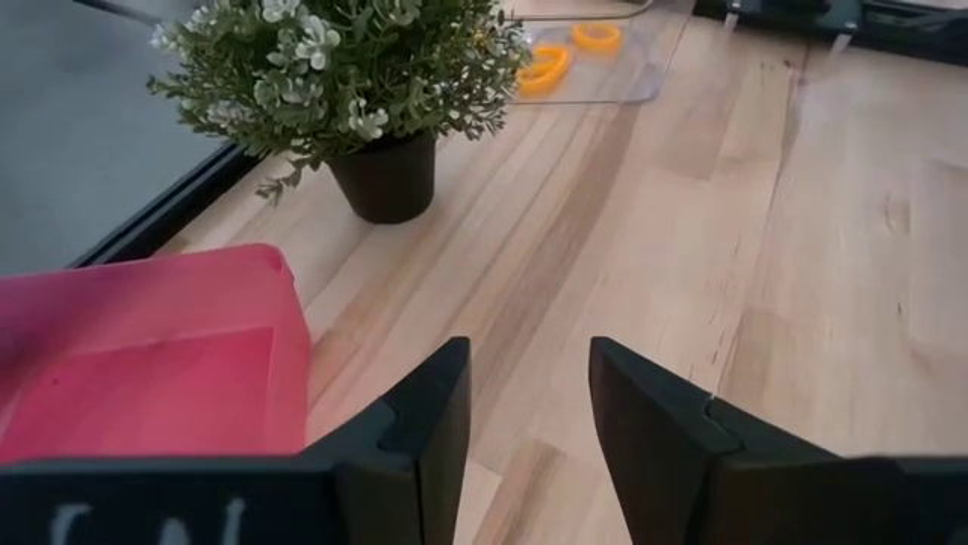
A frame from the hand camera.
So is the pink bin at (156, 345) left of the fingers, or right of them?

Left, judging by the image.

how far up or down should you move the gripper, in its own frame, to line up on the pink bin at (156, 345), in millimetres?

Move the gripper 90 millimetres down.

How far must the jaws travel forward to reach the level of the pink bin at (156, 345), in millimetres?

About 176 millimetres, forward only.

